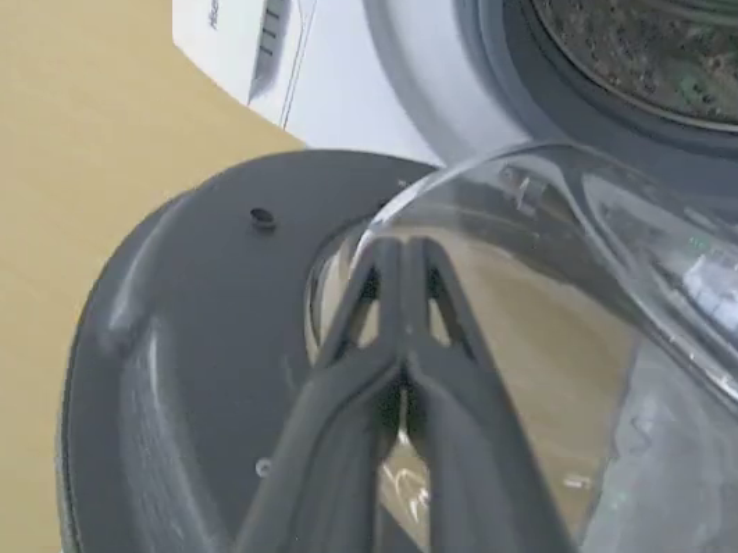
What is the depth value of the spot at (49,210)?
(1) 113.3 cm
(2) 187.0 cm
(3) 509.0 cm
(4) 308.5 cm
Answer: (1) 113.3 cm
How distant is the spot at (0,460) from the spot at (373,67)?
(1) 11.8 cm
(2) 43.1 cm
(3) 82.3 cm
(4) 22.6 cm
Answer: (3) 82.3 cm
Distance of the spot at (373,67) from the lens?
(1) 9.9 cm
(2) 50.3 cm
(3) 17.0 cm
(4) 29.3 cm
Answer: (2) 50.3 cm
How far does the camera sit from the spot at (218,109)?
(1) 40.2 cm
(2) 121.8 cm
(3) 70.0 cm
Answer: (2) 121.8 cm
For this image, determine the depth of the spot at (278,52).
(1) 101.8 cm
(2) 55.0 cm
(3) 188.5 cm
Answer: (2) 55.0 cm
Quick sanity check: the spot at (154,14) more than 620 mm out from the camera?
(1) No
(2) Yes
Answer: (2) Yes
